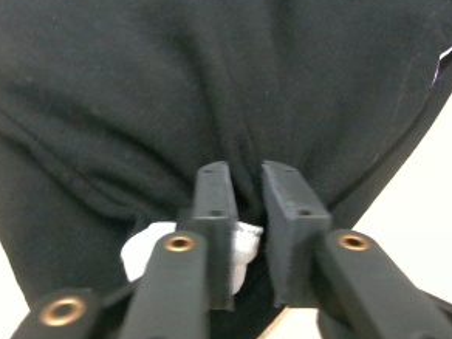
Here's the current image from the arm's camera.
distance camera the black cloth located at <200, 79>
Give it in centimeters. The black cloth located at <200, 79> has a depth from the camera of 17.5 cm.
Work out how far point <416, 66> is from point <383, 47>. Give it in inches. Measured point to point, point <416, 66> and point <383, 47> are 0.9 in apart.
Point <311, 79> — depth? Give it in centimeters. The estimated depth of point <311, 79> from the camera is 18.7 cm.
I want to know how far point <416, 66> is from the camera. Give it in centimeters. Point <416, 66> appears at a camera distance of 19.7 cm.
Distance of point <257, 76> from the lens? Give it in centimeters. The distance from the camera to point <257, 76> is 18.1 cm.
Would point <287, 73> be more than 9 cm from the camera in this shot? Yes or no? yes
